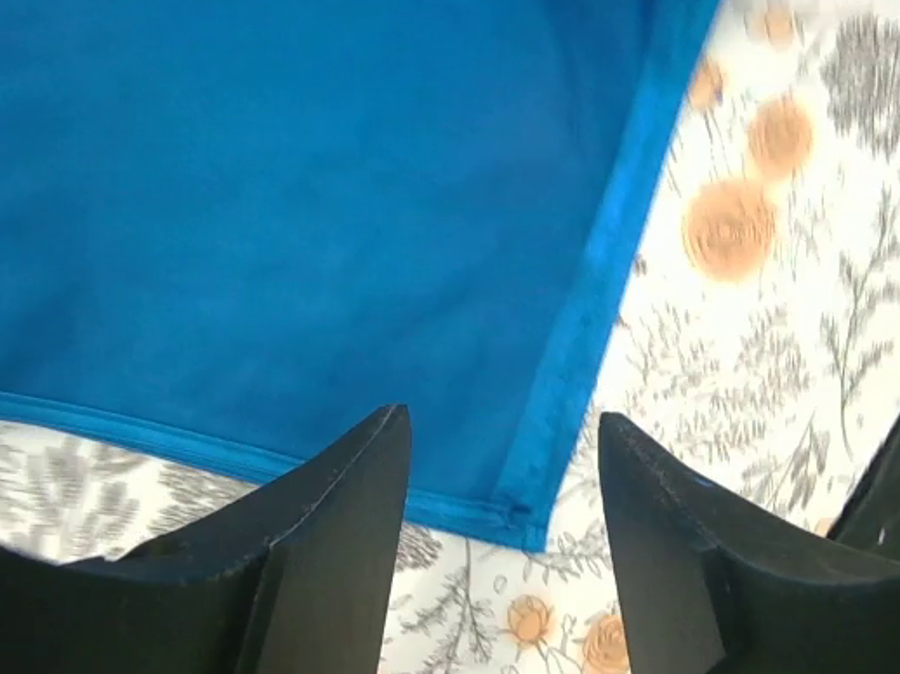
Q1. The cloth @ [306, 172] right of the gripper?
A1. no

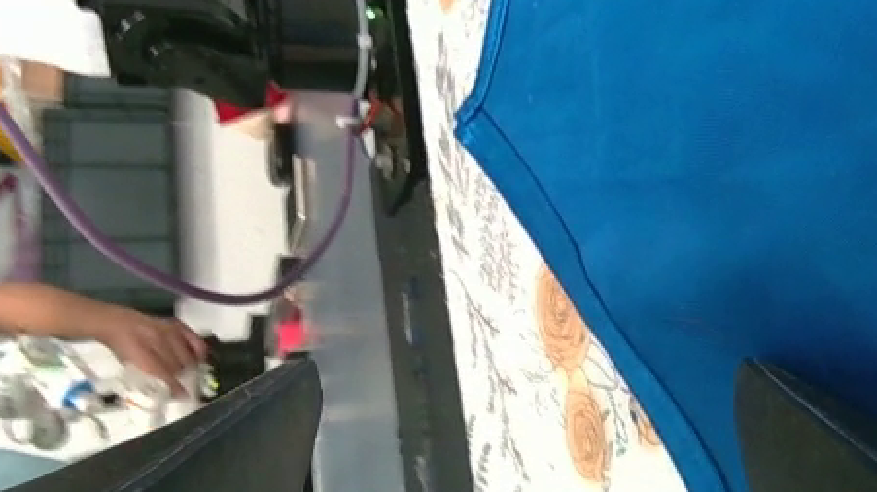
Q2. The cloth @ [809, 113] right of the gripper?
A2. yes

